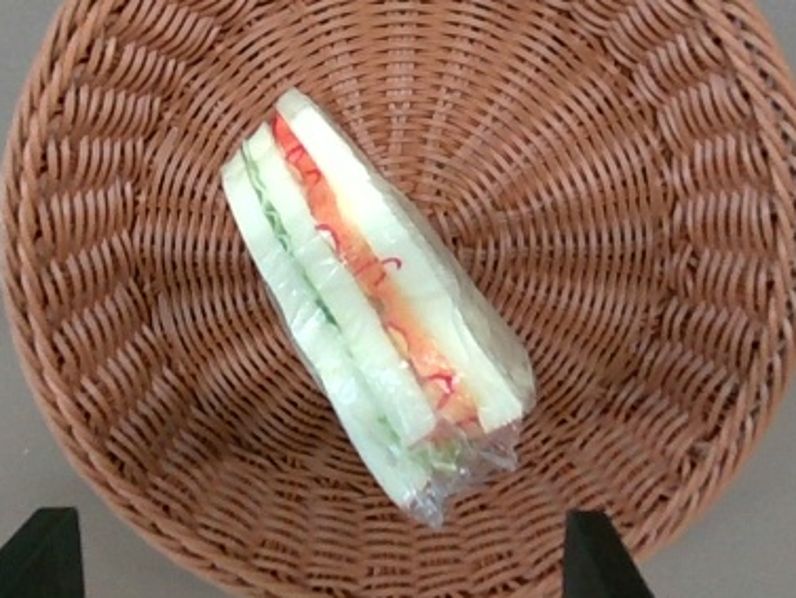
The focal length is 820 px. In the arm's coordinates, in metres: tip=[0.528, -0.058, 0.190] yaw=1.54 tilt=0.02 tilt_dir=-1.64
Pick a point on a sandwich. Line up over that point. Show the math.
Sandwich: at (374, 305)
Going straight down, the gripper lands at: (351, 396)
Offset right in the picture ≈ 0.007 m
Offset up in the picture ≈ 0.024 m
Picture right, in the arm's axes = (cos(yaw), sin(yaw)) = (cos(1.54), sin(1.54)) = (0.031, 1.000)
Picture up, in the arm's axes = (-sin(yaw), cos(yaw)) = (-1.000, 0.031)
Move = offset right * picture right + offset up * picture up = 0.007 * (0.031, 1.000) + 0.024 * (-1.000, 0.031) = (-0.024, 0.008) m
Target = tip + move = (0.528, -0.058) + (-0.024, 0.008) = (0.504, -0.050) m
Length of the move = sqrt((-0.024)^2 + 0.008^2) = 0.025 m
Lined up already (within 0.02 m)? 0.025 >= 0.02, so no
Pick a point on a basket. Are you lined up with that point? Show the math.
Basket: at (640, 121)
Going straight down, the gripper lands at: (351, 396)
Offset right in the picture ≈ 0.110 m
Offset up in the picture ≈ 0.078 m
Picture right, in the arm's axes = (cos(yaw), sin(yaw)) = (cos(1.54), sin(1.54)) = (0.031, 1.000)
Picture up, in the arm's axes = (-sin(yaw), cos(yaw)) = (-1.000, 0.031)
Move = offset right * picture right + offset up * picture up = 0.110 * (0.031, 1.000) + 0.078 * (-1.000, 0.031) = (-0.075, 0.112) m
Target = tip + move = (0.528, -0.058) + (-0.075, 0.112) = (0.453, 0.054) m
Length of the move = sqrt((-0.075)^2 + 0.112^2) = 0.135 m
Lined up (within 0.02 m)? 0.135 >= 0.02, so no
